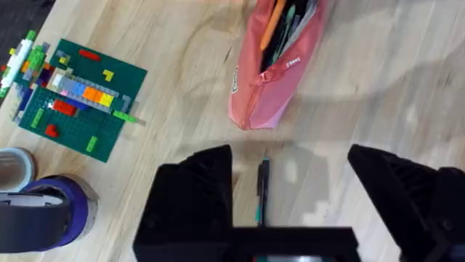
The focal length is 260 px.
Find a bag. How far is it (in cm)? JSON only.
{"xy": [272, 80], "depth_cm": 32.4}
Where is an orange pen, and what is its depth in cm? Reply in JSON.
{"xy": [271, 23], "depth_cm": 33.1}
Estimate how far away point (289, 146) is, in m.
0.41
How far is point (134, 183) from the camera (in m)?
0.41
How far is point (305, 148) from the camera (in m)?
0.41
